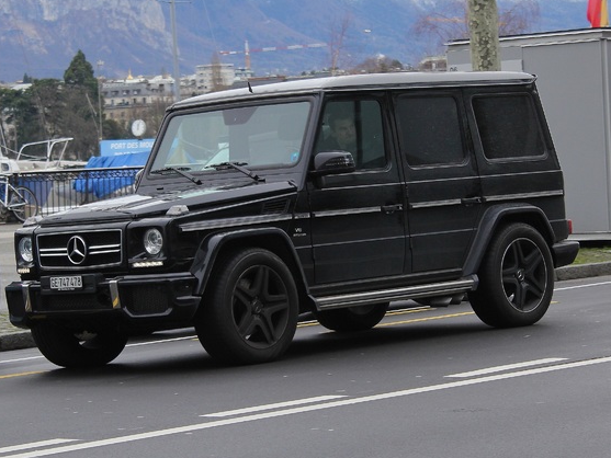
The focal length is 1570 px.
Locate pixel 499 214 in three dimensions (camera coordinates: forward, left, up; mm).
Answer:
(13465, -1664, 127)

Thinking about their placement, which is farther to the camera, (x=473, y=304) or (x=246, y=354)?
(x=473, y=304)

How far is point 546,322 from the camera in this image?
46.2ft

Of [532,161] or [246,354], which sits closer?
[246,354]

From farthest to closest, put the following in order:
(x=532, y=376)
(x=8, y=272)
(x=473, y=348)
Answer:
1. (x=8, y=272)
2. (x=473, y=348)
3. (x=532, y=376)

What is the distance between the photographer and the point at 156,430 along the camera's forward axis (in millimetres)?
8693

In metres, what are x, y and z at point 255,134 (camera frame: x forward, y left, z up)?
(12.55, 0.40, 0.76)

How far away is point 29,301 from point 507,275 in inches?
168

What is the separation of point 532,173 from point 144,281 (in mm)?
4395

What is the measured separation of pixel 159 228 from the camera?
11130 mm

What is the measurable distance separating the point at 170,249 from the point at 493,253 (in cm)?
344

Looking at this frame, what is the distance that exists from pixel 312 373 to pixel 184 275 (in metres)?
1.13

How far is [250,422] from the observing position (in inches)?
347

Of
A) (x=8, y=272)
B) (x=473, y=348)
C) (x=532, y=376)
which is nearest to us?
(x=532, y=376)

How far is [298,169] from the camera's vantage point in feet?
39.8

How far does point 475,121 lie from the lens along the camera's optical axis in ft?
45.0

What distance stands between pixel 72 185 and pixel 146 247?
28741mm

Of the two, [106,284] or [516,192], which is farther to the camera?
[516,192]

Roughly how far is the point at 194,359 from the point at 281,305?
1.20 m

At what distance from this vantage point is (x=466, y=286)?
42.9 feet

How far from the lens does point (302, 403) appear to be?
372 inches

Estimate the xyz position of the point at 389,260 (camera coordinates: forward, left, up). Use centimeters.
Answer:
(1268, -68, -25)

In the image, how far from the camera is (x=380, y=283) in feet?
41.3
